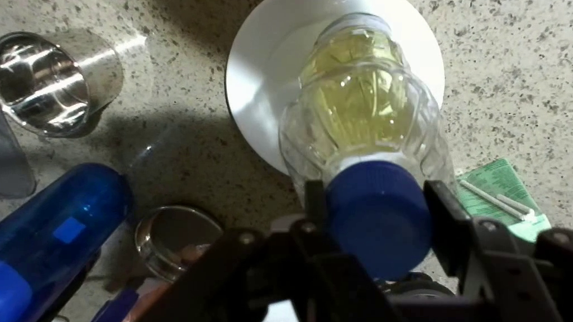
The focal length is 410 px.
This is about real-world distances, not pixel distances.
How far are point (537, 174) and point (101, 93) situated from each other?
477 millimetres

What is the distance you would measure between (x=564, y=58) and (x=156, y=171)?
467 mm

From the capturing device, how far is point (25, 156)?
54.8 centimetres

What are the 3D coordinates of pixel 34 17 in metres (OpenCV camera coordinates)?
(-0.278, -0.159, 0.461)

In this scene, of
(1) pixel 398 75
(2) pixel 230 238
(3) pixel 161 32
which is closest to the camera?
(2) pixel 230 238

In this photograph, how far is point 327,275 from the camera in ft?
0.31

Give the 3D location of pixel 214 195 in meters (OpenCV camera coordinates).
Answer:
(-0.091, 0.043, 0.525)

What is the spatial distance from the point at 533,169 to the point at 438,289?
0.17 metres

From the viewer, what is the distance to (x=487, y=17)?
38.4cm

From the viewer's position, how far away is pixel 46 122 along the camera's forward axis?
42.3cm

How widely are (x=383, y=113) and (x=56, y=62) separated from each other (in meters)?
0.41

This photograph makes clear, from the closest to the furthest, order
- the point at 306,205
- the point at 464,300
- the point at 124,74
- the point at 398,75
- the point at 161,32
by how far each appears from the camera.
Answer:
the point at 464,300 < the point at 306,205 < the point at 398,75 < the point at 161,32 < the point at 124,74

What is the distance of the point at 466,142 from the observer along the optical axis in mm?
442

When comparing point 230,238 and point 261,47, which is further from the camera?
point 261,47

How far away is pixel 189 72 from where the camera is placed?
0.46 metres

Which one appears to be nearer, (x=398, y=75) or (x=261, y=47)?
(x=398, y=75)

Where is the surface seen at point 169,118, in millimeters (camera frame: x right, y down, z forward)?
(-138, -50, 488)

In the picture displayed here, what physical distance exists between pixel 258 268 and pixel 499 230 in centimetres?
7.3

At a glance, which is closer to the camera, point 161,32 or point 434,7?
point 434,7

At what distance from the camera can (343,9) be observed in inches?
15.40

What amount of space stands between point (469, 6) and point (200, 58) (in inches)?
10.87

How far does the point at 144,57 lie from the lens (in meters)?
0.46

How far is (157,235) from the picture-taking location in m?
0.56
